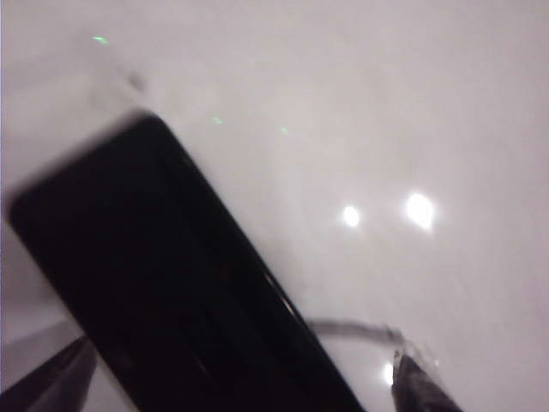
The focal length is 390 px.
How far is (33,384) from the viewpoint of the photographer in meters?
0.073

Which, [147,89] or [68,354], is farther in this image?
[147,89]

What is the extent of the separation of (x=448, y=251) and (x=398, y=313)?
31 millimetres

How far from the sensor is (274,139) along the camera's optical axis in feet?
0.470

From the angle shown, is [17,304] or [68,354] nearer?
[68,354]

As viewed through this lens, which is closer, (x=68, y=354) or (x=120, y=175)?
(x=68, y=354)

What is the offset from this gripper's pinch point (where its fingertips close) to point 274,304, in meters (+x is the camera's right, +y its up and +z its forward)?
(0.007, 0.003, 0.039)

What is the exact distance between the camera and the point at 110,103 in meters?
0.135

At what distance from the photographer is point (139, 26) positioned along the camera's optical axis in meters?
0.138

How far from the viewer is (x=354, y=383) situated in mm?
144

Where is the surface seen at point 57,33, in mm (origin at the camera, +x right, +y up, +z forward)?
(-76, 58, 133)

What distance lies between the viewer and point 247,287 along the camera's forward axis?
0.438 ft

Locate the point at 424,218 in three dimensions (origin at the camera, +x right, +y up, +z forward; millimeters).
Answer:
(56, -5, 150)

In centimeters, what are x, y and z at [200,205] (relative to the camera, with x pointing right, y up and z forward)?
(-2.7, 0.0, 13.3)

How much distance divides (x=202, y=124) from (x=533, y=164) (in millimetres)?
132

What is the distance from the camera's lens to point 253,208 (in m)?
0.141

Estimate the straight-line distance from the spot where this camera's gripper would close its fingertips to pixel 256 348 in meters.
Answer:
0.039

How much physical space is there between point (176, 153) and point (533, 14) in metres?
0.159

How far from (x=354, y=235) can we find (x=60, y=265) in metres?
0.100

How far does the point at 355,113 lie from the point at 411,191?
37mm

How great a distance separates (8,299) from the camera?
0.128 metres

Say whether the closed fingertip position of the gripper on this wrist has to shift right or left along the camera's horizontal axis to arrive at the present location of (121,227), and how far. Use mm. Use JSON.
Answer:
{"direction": "left", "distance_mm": 43}

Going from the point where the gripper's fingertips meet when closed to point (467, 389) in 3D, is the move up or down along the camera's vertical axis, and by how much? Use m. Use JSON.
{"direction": "down", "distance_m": 0.033}

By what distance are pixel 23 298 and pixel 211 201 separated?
0.069 m

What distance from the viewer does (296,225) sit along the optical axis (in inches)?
5.62
